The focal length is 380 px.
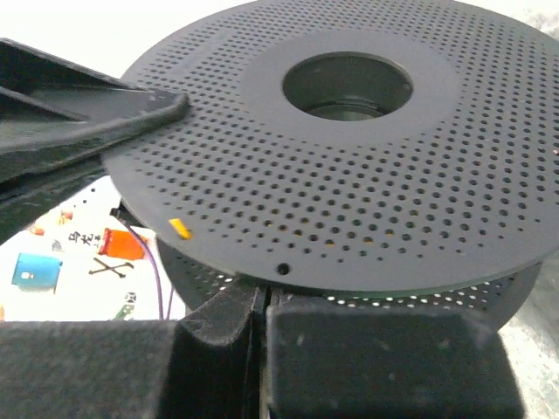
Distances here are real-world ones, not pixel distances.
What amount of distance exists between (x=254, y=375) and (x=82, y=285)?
307.1cm

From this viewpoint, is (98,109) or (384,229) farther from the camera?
(98,109)

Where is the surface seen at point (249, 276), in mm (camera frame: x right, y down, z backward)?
(-8, 18, -101)

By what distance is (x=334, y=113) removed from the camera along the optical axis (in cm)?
17.4

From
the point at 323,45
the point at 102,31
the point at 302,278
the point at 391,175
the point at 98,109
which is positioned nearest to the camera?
the point at 302,278

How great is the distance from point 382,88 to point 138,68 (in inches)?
4.26

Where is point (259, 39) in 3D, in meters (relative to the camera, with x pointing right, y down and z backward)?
(-0.009, -0.079, -0.175)

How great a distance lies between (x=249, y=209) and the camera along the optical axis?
114 millimetres

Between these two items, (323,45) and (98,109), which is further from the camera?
(323,45)

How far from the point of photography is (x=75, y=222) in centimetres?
92.6

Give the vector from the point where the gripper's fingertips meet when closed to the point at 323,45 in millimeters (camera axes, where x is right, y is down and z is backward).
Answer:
(20, -90, -16)

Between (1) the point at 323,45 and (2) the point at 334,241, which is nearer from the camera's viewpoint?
(2) the point at 334,241

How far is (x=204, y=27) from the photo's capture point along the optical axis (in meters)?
0.19

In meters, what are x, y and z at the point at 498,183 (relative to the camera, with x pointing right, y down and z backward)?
(0.066, -0.008, -0.111)

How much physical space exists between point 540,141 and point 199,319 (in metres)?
0.12

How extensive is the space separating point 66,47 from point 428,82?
29.19 inches

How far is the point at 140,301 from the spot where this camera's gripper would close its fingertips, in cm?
86.1

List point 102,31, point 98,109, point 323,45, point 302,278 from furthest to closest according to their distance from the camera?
point 102,31
point 323,45
point 98,109
point 302,278

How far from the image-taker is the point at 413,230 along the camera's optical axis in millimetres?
104

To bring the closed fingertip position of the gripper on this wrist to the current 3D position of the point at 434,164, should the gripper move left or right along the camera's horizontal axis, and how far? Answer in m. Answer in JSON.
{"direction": "right", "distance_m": 0.049}

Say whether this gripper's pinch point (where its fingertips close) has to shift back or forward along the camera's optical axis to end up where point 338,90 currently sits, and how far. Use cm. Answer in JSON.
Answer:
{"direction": "forward", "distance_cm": 2.3}

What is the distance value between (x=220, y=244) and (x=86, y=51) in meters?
0.73

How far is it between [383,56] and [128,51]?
0.66 meters

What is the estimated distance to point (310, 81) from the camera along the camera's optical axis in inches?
6.63

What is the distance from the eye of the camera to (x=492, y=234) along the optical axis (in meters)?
0.10

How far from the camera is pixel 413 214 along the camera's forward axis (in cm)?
10.9

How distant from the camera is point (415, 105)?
0.14 metres
